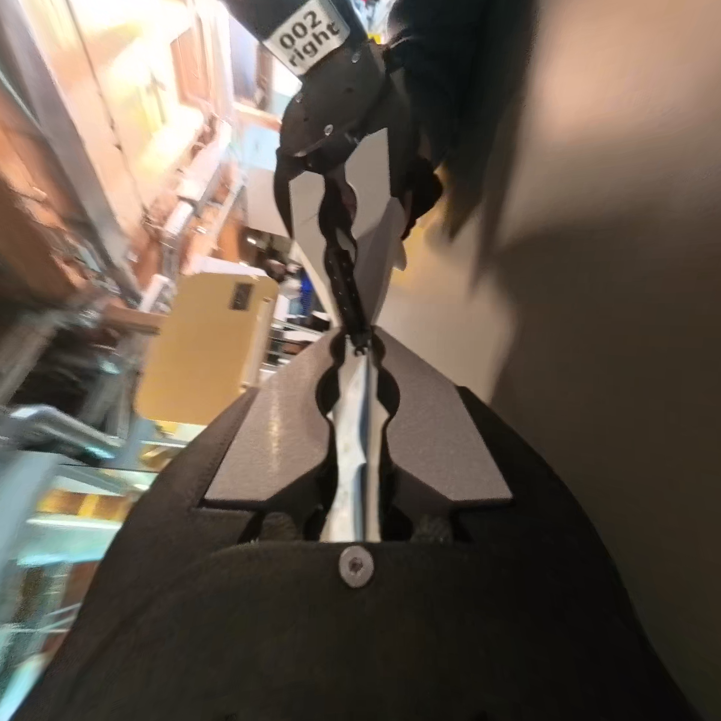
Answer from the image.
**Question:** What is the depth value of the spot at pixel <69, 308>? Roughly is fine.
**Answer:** 2.7 meters

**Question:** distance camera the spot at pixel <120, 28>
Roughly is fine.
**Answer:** 3.3 meters

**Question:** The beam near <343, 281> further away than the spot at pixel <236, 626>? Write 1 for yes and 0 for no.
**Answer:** 1

